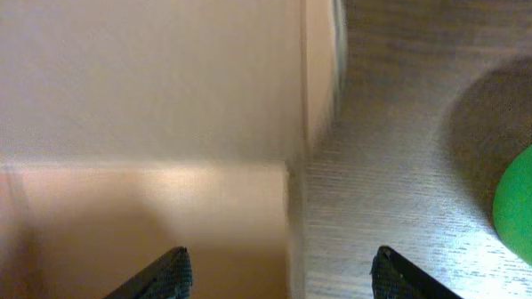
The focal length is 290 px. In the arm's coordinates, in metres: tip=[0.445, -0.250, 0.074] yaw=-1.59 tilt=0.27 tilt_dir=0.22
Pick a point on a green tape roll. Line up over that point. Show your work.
Green tape roll: at (530, 207)
Going straight down, the gripper lands at: (293, 188)
Gap right in the image ≈ 0.111 m
Gap up in the image ≈ 0.005 m, after correcting for the viewing angle (in raw pixels, the point is below the landing spot)
Image right, in the arm's axes = (cos(yaw), sin(yaw)) = (cos(-1.59), sin(-1.59)) = (-0.019, -1.000)
Image up, in the arm's axes = (-sin(yaw), cos(yaw)) = (1.000, -0.019)
Move = gap right · image right + gap up · image up = 0.111 · (-0.019, -1.000) + 0.005 · (1.000, -0.019) = (0.003, -0.111) m
Target = tip + move = (0.445, -0.250) + (0.003, -0.111) = (0.448, -0.361) m
Distance to move = √(0.003² + (-0.111)²) = 0.111 m
Already lined up (within 0.02 m)? 0.111 ≥ 0.02, so no
